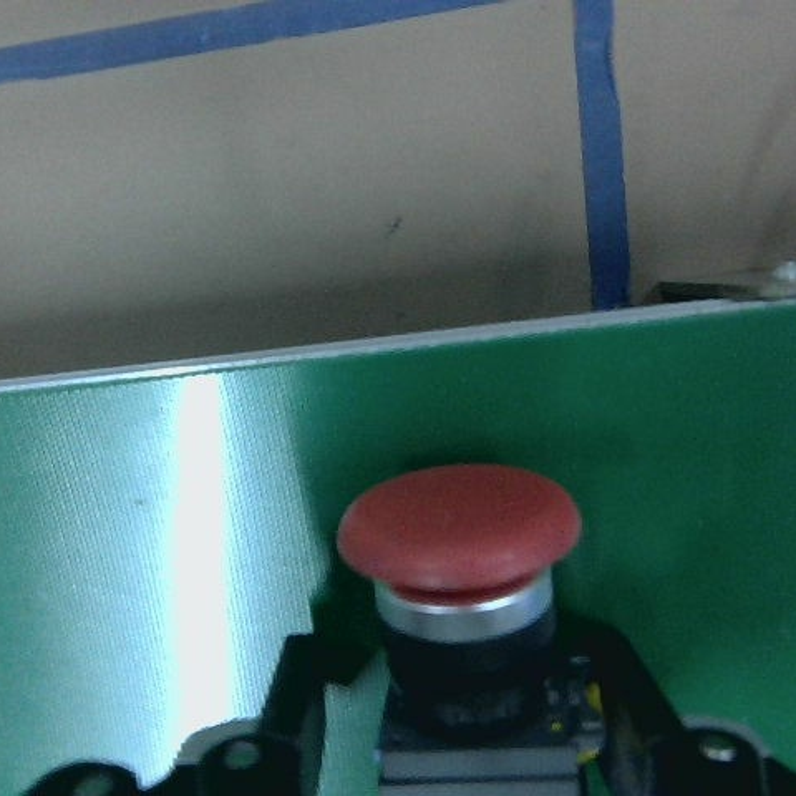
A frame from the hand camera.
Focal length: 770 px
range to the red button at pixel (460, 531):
12.4 cm.
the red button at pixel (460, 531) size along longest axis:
4.0 cm.
